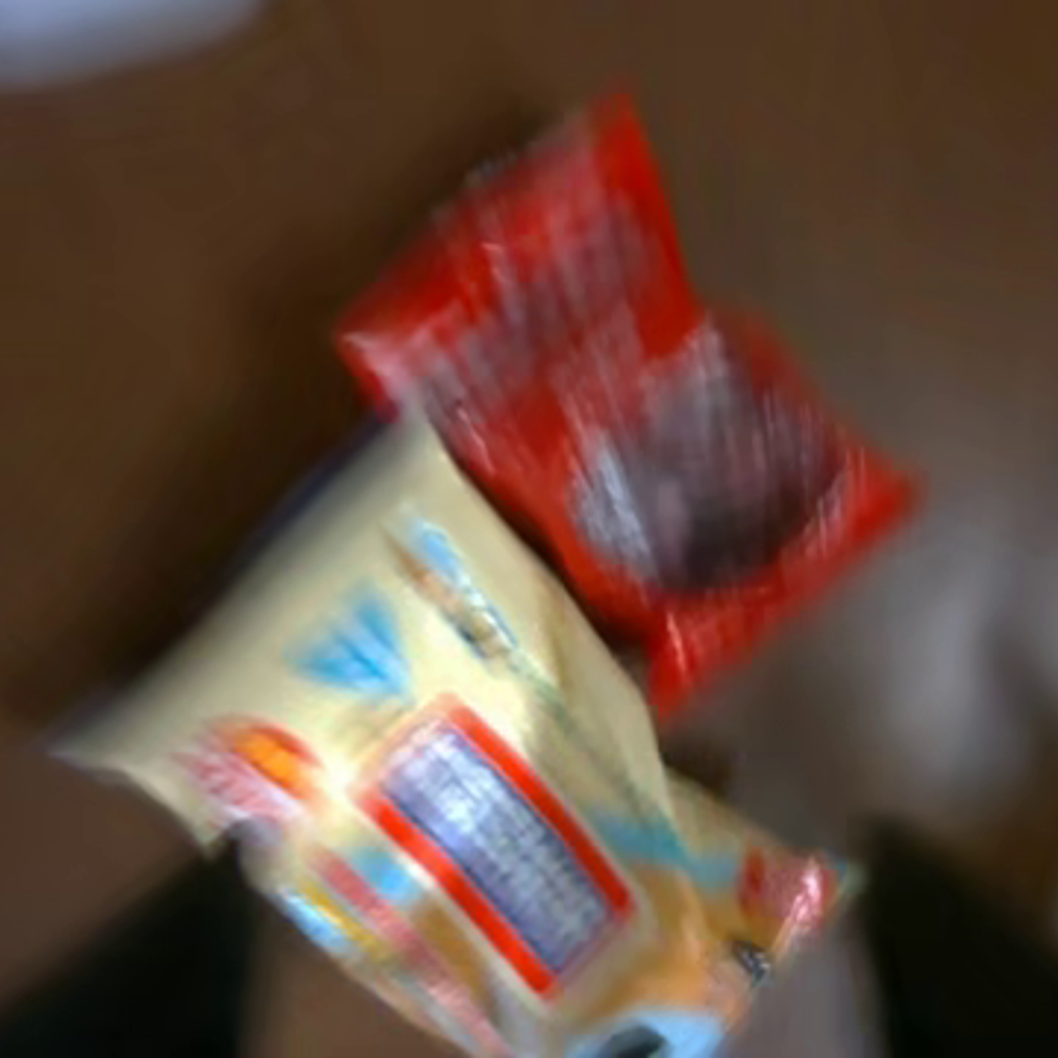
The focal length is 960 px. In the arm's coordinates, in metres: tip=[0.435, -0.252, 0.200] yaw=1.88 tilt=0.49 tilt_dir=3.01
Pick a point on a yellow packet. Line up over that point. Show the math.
Yellow packet: pixel (392, 718)
Going straight down, the gripper lands at: (424, 637)
Error right in the picture ≈ -0.009 m
Error up in the picture ≈ -0.024 m
Picture right, in the arm's axes = (cos(yaw), sin(yaw)) = (cos(1.88), sin(1.88)) = (-0.304, 0.953)
Picture up, in the arm's axes = (-sin(yaw), cos(yaw)) = (-0.953, -0.304)
Move = error right × picture right + error up × picture up = -0.009 × (-0.304, 0.953) + (-0.024) × (-0.953, -0.304) = (0.026, -0.001) m
Target = tip + move = (0.435, -0.252) + (0.026, -0.001) = (0.461, -0.253) m
Length of the move = √(0.026² + (-0.001)²) = 0.026 m
Lined up before the move (within 0.02 m)? 0.026 ≥ 0.02, so no
